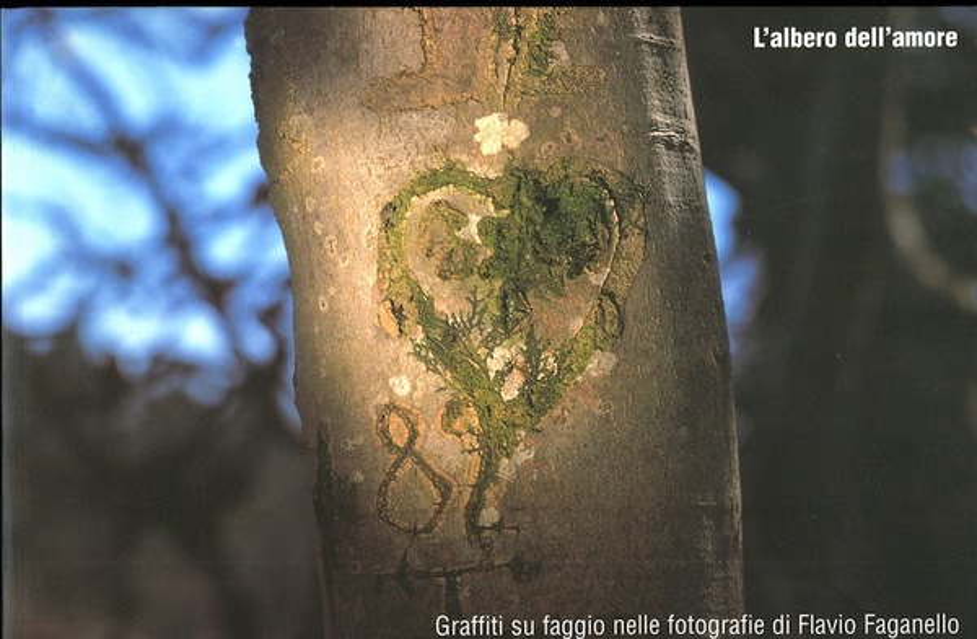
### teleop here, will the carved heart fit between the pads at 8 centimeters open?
No

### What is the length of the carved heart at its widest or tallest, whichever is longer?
21.5 centimeters

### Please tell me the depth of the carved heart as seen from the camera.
94.3 centimeters

